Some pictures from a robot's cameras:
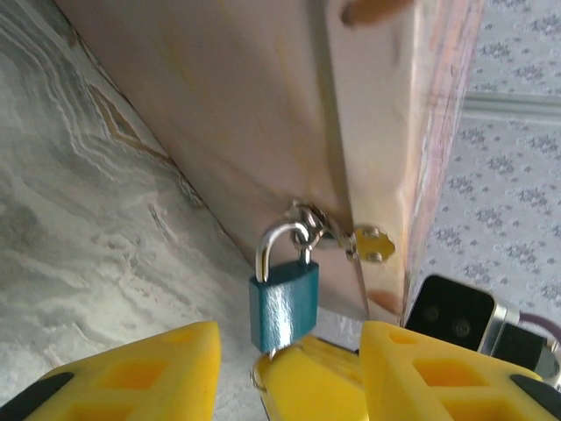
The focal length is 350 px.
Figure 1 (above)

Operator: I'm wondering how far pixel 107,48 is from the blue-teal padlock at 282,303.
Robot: about 3.4 inches
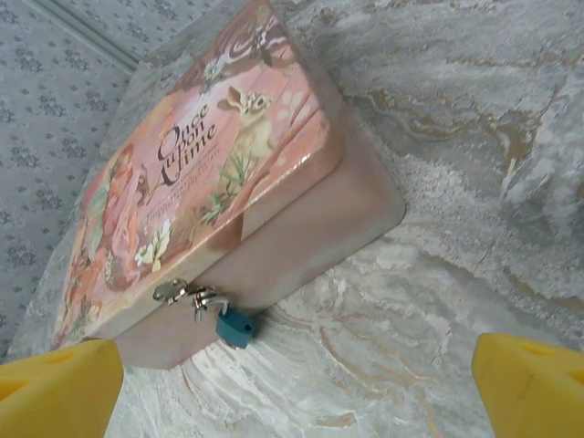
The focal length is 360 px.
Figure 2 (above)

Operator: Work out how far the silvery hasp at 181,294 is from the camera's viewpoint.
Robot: about 7.7 inches
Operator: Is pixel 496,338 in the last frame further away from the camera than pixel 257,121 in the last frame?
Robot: no
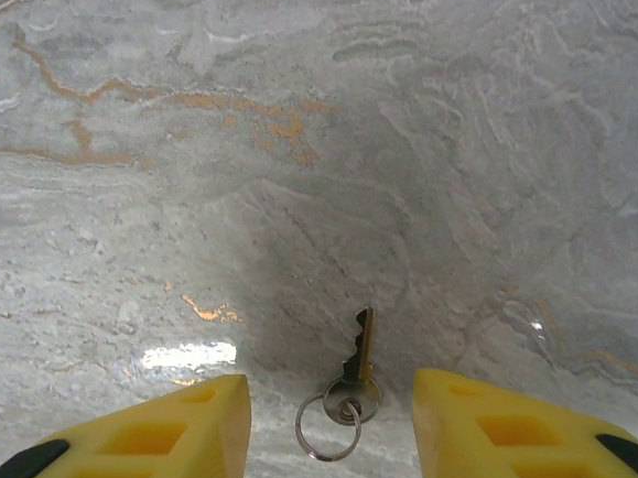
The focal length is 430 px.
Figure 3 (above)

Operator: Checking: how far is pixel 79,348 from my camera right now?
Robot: about 4.6 inches
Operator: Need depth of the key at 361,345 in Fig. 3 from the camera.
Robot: about 4.1 inches
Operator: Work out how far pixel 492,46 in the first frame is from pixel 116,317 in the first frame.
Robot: about 28.9 inches
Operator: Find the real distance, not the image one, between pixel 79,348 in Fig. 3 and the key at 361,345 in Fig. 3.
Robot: about 3.0 inches
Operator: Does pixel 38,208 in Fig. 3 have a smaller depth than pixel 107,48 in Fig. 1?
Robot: no
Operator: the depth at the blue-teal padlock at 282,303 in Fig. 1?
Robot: about 4.2 inches
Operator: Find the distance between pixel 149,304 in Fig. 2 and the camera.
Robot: about 7.9 inches
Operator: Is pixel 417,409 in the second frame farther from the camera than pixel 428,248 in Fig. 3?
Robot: yes
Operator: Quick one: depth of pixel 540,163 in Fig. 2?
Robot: about 6.7 inches
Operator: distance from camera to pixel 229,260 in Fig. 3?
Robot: about 4.1 inches
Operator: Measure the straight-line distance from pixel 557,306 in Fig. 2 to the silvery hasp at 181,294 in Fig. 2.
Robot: about 7.0 inches
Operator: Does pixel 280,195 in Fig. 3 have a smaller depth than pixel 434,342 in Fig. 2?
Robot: yes
